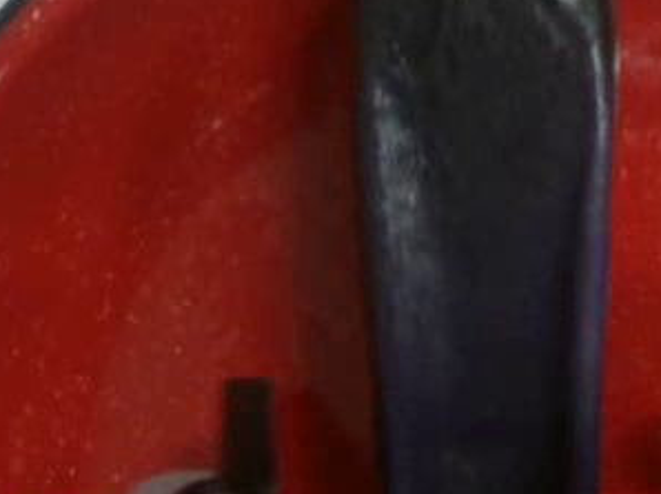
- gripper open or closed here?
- Can't tell, the jaws aren't clear enough in this view.
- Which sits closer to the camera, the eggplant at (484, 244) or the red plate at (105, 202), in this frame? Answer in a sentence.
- The eggplant is nearer the lens.
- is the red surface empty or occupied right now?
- occupied
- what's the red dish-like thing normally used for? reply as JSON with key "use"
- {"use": "holding food"}
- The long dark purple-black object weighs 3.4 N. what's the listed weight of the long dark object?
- 3.4 N
